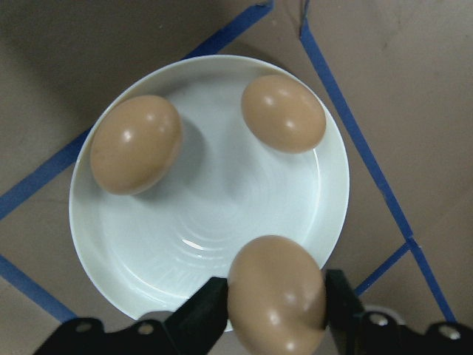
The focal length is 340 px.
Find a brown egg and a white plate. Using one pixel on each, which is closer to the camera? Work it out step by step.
Brown egg: at (277, 292), depth ≈ 12.9 cm
White plate: at (148, 245), depth ≈ 22.4 cm
Comparison: 12.9 < 22.4
Closer to the camera: brown egg
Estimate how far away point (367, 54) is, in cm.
24.9
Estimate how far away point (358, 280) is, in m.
0.30
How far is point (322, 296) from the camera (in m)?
0.14
